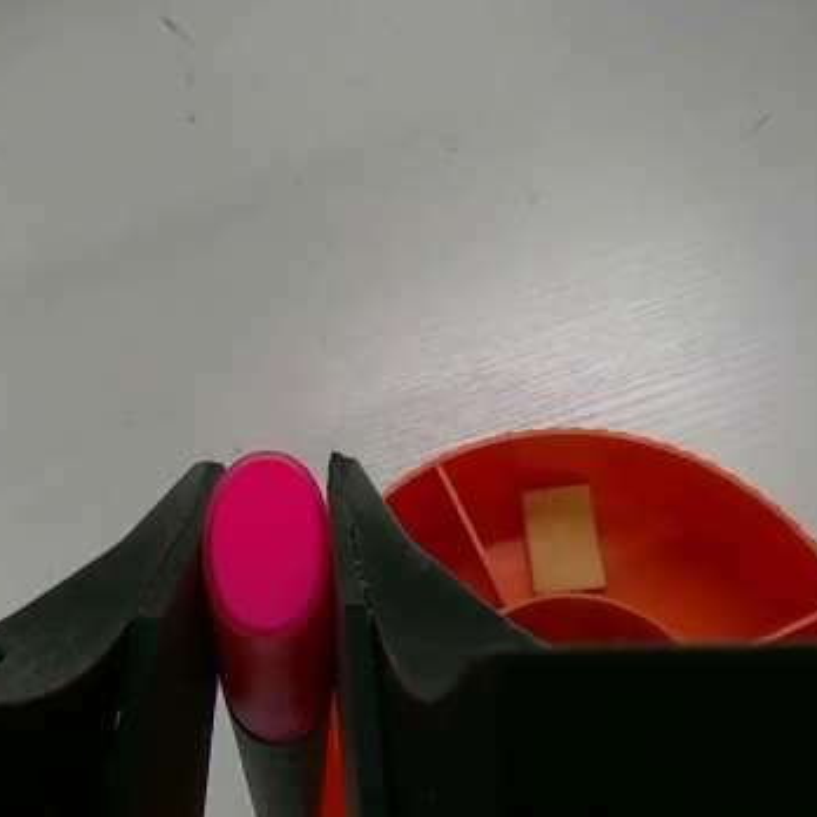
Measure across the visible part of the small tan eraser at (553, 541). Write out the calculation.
True size: about 2.2 cm
Edges: (526, 545), (598, 535)
Size in the image = sqrt((598 - 526)^2 + (545 - 535)^2) = 73 px
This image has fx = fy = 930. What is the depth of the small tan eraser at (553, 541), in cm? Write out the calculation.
Distance = focal length * true size / size in the image = 930 * 2.2 / 73 = 28.0 cm
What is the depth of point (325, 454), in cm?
35.1
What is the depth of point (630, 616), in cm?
20.7
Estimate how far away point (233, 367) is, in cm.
37.0
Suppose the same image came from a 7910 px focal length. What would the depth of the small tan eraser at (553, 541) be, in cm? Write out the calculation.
Distance = focal length * true size / size in the image = 7910 * 2.2 / 73 = 238.4 cm
